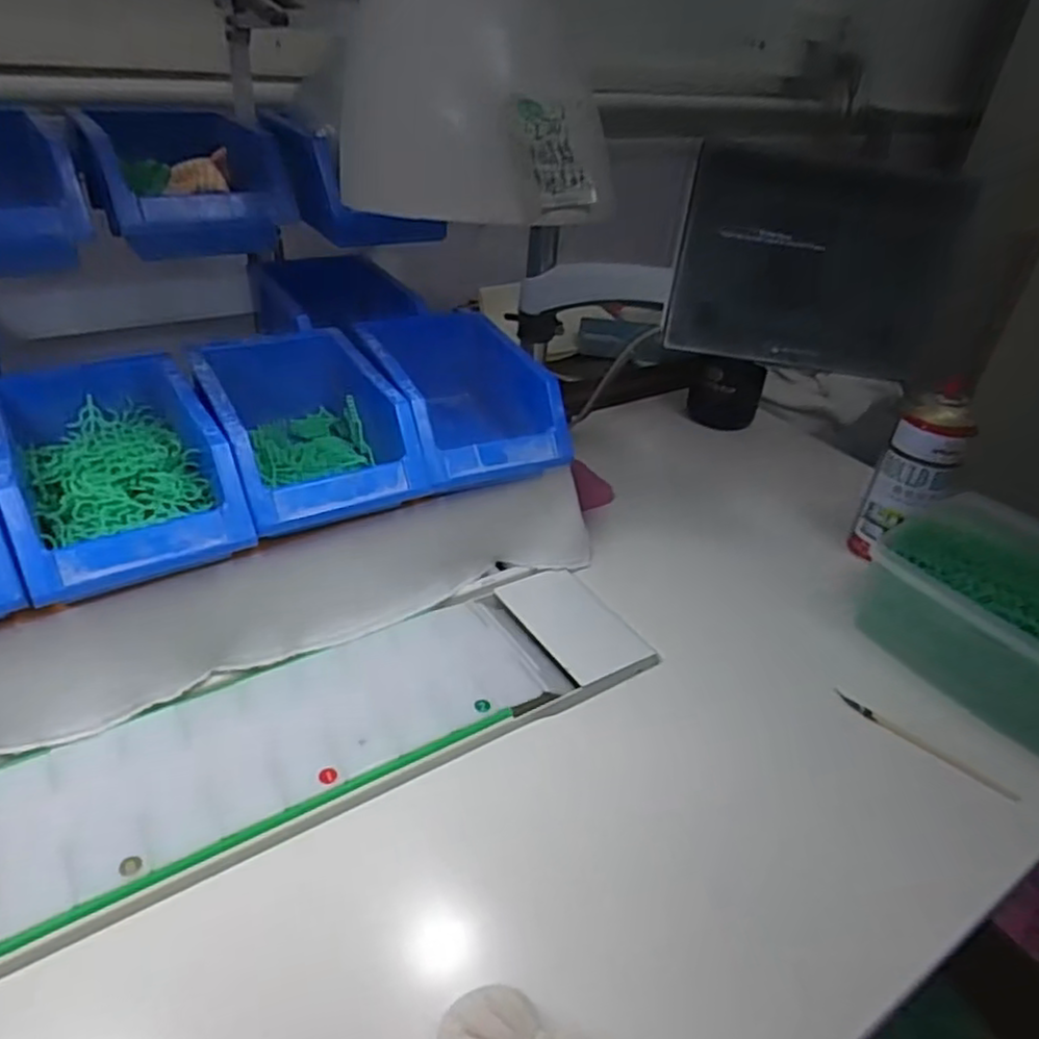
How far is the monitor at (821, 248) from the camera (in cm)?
54.9
